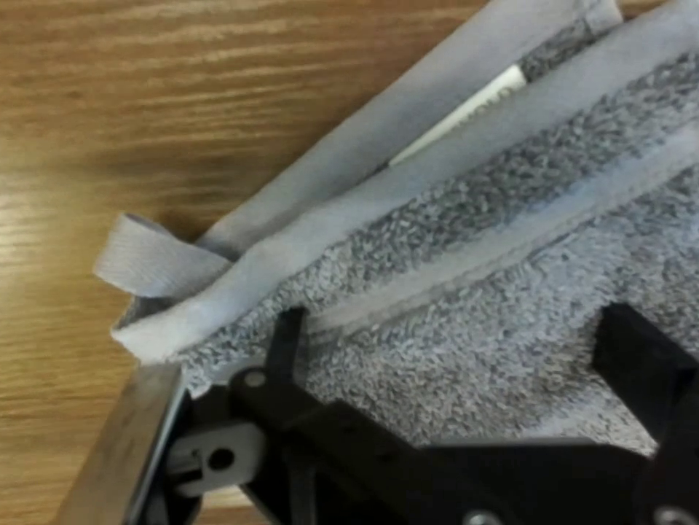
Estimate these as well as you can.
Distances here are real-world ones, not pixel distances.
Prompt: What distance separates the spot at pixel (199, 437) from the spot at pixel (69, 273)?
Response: roughly 0.09 m

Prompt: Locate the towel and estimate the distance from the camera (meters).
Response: (494, 292), 0.15 m

